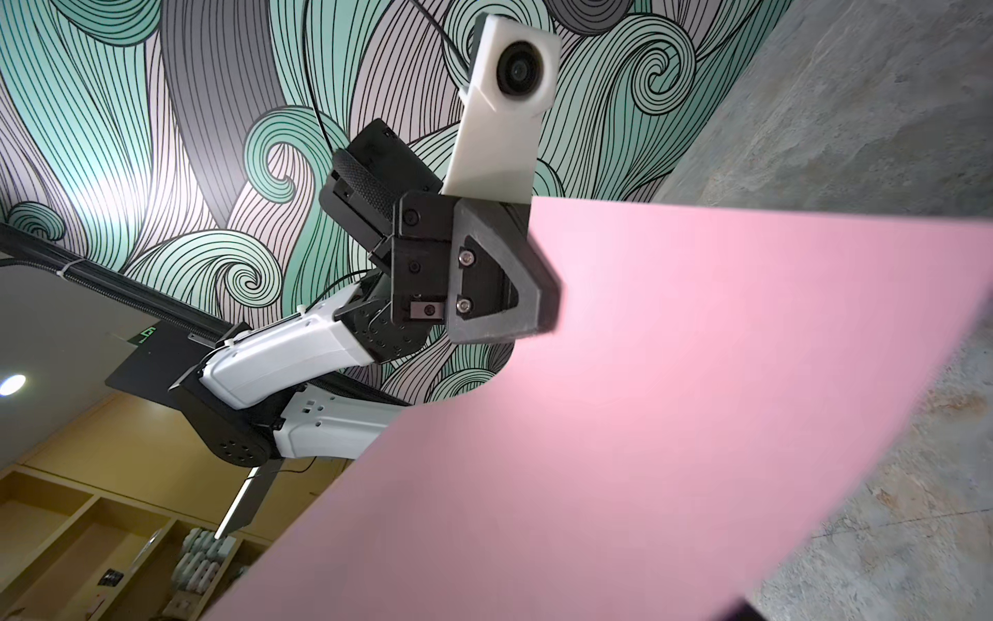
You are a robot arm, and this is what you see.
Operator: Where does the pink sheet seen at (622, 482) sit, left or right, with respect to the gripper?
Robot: Right.
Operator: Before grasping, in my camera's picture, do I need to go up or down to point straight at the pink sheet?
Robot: The gripper should go up.
